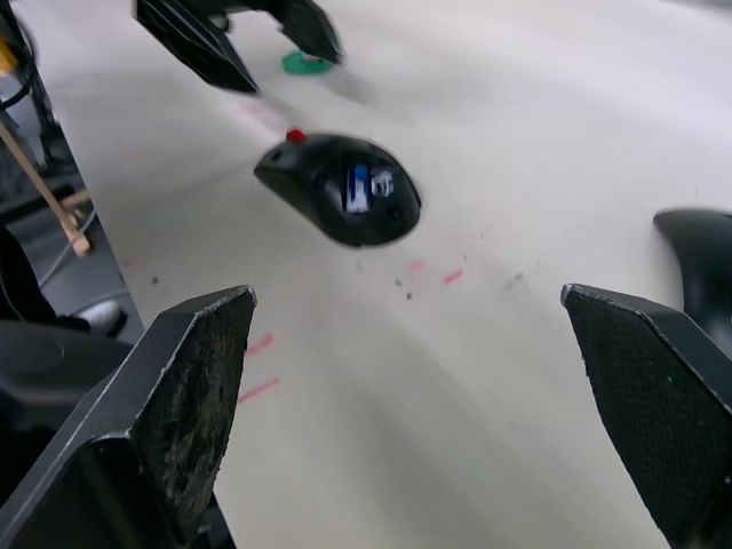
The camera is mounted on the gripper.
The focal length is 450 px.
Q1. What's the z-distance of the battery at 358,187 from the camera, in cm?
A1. 23.8 centimetres

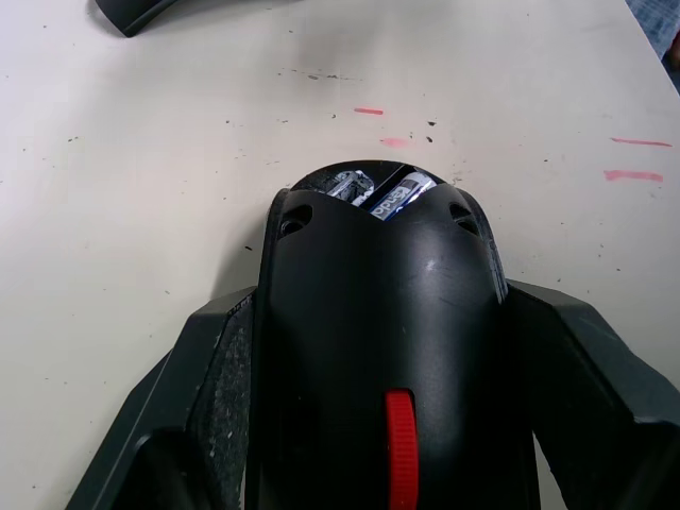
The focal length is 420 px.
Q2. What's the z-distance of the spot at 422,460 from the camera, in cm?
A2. 7.1 centimetres

